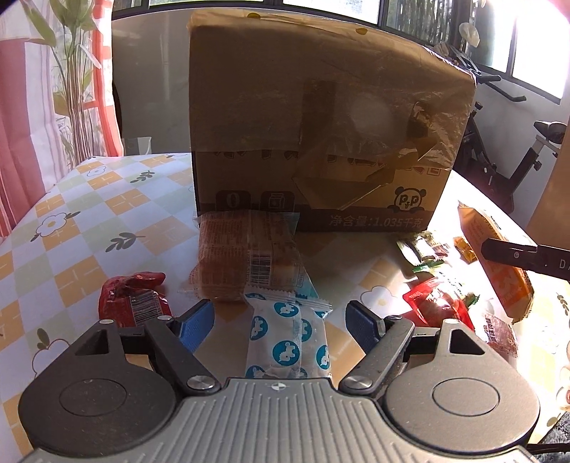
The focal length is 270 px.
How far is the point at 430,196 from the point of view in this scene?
288 mm

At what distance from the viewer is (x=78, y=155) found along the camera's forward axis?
1.598 ft

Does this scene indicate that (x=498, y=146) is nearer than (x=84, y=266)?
No

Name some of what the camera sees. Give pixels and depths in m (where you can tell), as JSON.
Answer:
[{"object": "clear-wrapped brown cake", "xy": [246, 256]}, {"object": "red packet", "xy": [131, 299], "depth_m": 0.190}, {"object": "table", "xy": [71, 221], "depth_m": 0.283}, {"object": "cardboard box", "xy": [320, 118], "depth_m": 0.217}]

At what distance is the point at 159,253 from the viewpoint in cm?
25.5

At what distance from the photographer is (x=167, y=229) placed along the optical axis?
0.28 meters

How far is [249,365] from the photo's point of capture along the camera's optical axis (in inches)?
5.85

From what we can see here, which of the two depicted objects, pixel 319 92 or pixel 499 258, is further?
pixel 319 92

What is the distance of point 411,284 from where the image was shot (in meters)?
0.25

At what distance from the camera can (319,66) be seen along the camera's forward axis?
186 mm

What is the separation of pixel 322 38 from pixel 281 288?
207mm

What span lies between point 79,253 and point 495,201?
1.64m

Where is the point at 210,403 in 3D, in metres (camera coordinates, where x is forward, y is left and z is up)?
(0.052, 0.016, -0.038)

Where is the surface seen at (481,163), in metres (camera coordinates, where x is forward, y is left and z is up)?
(1.055, -1.058, 0.408)

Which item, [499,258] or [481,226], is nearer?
[499,258]

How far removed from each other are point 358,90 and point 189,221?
230 millimetres

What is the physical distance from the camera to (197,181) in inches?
9.76

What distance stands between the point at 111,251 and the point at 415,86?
354 mm
